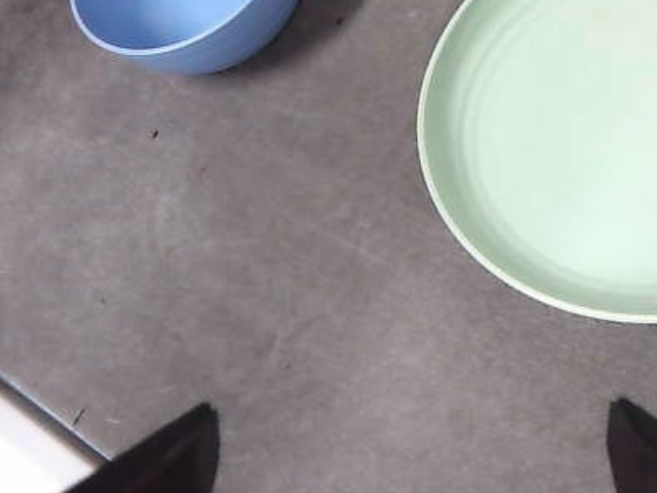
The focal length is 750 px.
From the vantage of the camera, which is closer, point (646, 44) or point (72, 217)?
point (646, 44)

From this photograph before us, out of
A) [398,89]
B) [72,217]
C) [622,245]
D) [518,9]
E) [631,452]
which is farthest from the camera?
[72,217]

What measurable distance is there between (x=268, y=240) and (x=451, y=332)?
109mm

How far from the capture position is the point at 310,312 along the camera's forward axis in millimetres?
358

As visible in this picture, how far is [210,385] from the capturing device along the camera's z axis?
14.40 inches

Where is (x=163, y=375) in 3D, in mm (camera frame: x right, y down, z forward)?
(-80, 63, 378)

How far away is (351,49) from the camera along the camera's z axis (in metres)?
0.41

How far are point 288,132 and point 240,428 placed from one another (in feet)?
0.50

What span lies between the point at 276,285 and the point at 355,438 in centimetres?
8.6

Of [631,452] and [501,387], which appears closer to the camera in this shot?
[631,452]

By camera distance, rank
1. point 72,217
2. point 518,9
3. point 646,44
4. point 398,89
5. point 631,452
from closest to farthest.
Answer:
point 631,452
point 646,44
point 518,9
point 398,89
point 72,217

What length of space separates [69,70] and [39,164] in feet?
0.21

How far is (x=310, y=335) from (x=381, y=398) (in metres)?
0.05

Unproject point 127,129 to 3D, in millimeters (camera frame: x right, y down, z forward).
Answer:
(-115, -68, 449)

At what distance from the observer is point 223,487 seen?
34.4cm

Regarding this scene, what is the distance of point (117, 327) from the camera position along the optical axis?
15.74 inches

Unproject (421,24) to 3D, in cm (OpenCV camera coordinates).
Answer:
(4.9, -11.7, 39.2)

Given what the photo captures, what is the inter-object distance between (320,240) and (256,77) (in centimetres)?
11.2

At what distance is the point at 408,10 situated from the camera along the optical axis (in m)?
0.40

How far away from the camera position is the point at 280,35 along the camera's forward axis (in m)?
0.43

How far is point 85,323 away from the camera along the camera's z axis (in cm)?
40.8

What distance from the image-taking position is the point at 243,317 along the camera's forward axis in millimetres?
372

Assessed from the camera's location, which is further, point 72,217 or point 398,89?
point 72,217
